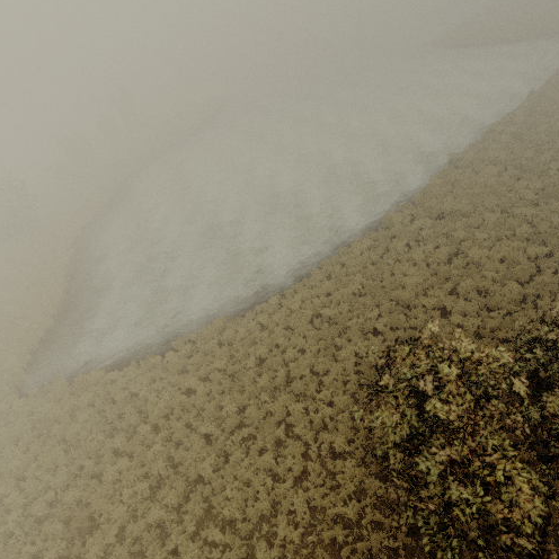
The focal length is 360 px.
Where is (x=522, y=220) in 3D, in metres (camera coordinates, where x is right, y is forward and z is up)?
(11.10, 15.83, 2.69)

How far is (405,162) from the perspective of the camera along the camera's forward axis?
1008 inches

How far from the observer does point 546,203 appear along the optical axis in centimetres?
1681

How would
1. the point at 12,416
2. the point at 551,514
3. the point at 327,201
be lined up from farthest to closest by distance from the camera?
the point at 327,201 > the point at 12,416 > the point at 551,514

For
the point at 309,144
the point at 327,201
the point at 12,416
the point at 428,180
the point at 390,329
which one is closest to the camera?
the point at 390,329

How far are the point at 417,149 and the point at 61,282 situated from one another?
27.6 metres

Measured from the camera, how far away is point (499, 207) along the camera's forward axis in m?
17.4

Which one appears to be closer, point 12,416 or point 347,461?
point 347,461

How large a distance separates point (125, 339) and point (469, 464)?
1725 centimetres

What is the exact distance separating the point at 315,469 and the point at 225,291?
11.4 m

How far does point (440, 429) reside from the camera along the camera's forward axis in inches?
303

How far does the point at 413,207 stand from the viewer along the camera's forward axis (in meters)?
19.8

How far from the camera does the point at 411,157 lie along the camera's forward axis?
2596 centimetres

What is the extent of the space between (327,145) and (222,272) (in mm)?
18231

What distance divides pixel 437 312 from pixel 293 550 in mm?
9293

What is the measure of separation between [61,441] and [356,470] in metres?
12.4

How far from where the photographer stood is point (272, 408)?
12.8m

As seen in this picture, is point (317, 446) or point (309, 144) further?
point (309, 144)

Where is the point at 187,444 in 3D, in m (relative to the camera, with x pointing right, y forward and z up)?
(-3.21, 12.81, -5.85)

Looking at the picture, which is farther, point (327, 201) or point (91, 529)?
point (327, 201)
